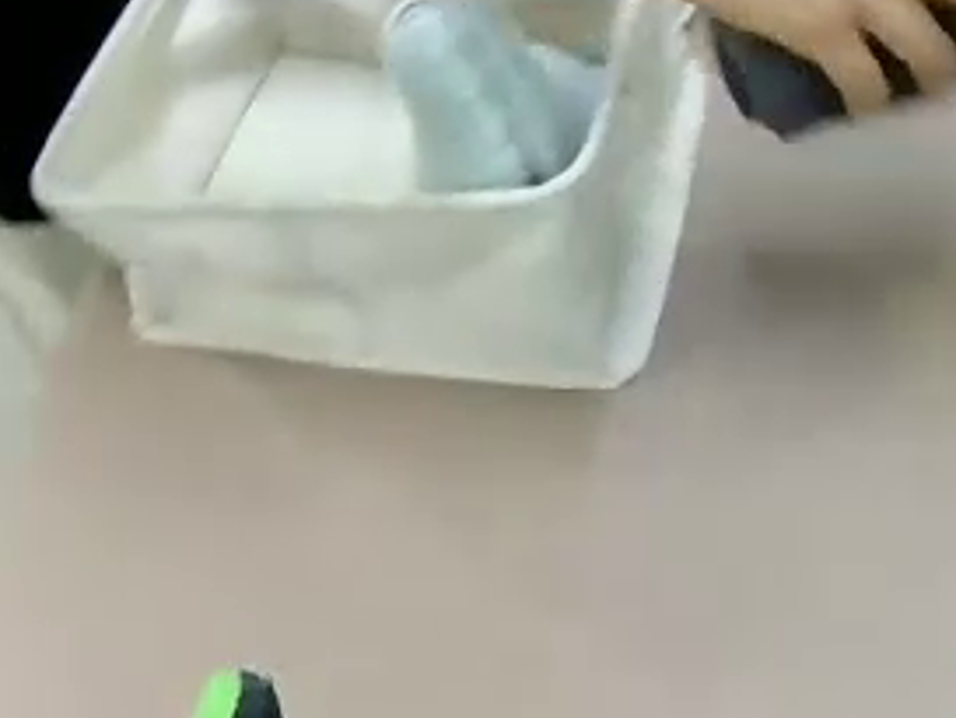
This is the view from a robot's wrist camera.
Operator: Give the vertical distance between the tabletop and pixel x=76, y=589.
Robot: 0mm
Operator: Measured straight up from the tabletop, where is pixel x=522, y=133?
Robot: 128mm
